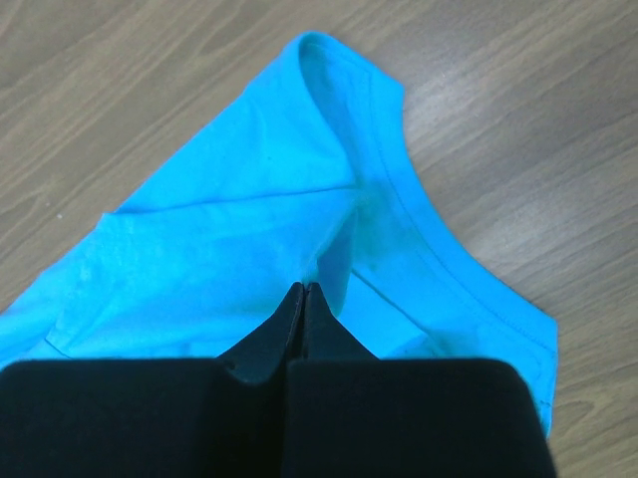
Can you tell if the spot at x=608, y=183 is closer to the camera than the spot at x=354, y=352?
No
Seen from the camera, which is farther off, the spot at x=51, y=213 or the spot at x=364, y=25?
The spot at x=51, y=213
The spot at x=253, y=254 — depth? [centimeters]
23.0 centimetres
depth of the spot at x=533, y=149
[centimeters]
20.1 centimetres
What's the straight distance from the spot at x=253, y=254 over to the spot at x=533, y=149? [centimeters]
16.2 centimetres
